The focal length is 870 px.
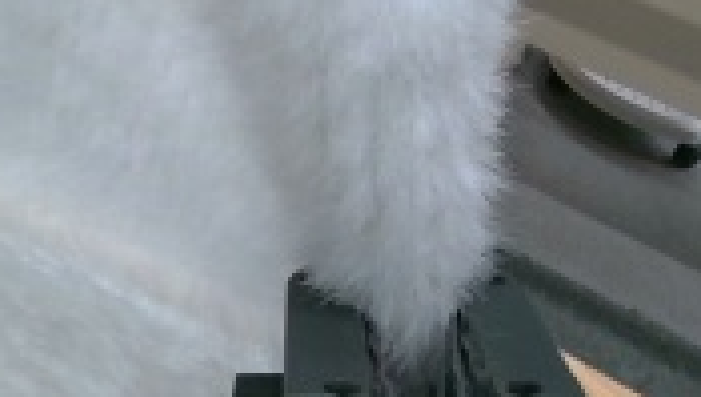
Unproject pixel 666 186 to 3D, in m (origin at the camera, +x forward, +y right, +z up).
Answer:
(1.783, 0.636, 0.021)

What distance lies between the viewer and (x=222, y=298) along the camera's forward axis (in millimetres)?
122

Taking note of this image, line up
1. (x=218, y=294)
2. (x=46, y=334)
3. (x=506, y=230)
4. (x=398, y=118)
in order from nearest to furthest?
(x=398, y=118)
(x=218, y=294)
(x=46, y=334)
(x=506, y=230)

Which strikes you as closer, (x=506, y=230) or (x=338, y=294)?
(x=338, y=294)

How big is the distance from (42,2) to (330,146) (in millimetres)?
64

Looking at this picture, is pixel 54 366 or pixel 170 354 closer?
pixel 170 354

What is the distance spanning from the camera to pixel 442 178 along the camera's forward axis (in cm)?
9.5

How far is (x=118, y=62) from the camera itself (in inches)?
4.96

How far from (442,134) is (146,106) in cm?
4.9

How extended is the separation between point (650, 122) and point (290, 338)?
73.36 inches

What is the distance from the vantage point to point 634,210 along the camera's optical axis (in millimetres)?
1691

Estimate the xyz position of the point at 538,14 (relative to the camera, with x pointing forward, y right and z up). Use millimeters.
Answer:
(1437, 301, 293)

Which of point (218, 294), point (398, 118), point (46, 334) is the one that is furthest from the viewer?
point (46, 334)

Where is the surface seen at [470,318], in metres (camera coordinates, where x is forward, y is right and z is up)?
(0.093, 0.013, -0.013)

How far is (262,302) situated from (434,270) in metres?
0.030

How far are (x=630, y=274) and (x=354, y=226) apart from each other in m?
1.519

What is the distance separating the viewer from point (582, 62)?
4.682 ft

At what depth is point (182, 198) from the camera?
0.406 feet

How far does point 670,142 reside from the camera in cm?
186.2

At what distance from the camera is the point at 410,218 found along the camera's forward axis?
9.6 centimetres

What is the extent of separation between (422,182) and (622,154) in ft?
6.048

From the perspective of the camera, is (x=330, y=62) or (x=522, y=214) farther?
(x=522, y=214)

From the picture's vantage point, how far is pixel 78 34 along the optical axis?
131 millimetres
